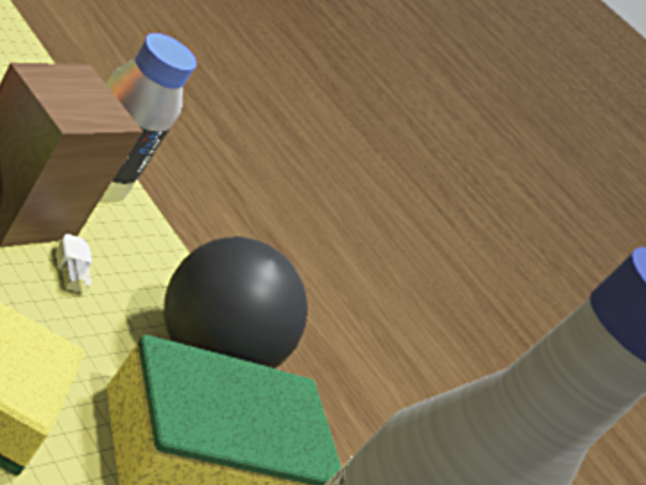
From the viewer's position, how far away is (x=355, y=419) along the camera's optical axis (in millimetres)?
1784

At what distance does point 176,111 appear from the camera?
584 millimetres

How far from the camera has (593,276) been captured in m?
2.742

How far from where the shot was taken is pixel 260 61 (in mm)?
2584

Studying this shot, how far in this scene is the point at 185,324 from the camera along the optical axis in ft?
1.683

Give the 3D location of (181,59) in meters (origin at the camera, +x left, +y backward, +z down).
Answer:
(0.074, -0.573, -0.096)

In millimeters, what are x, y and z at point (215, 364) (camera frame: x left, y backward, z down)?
(48, -495, 55)

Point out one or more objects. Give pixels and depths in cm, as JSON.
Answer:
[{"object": "ball", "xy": [237, 301], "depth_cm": 50.6}, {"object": "block", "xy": [52, 149], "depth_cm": 49.3}]

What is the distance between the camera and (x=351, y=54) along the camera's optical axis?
9.634ft

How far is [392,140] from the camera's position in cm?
267.5

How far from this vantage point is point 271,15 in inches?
111.41
